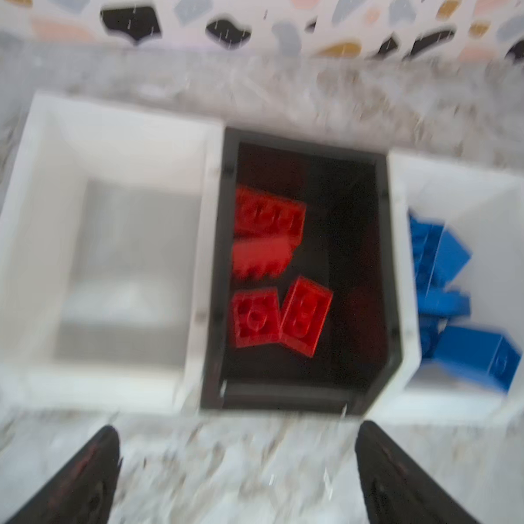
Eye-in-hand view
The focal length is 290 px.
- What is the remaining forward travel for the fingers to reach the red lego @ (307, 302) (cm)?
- 14.2 centimetres.
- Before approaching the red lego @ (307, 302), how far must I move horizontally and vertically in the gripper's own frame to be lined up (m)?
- 0.061 metres to the right, 0.037 metres down.
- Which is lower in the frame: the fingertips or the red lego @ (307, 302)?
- The fingertips.
